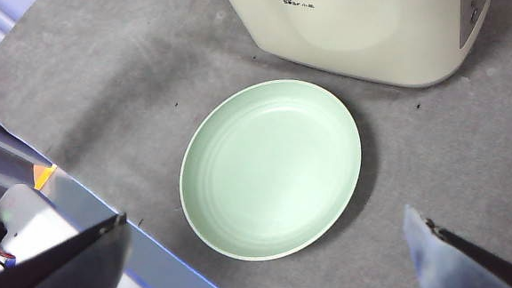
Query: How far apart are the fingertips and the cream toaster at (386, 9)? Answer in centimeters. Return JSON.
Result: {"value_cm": 23.7}
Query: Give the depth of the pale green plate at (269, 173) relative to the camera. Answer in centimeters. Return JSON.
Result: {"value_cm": 42.6}
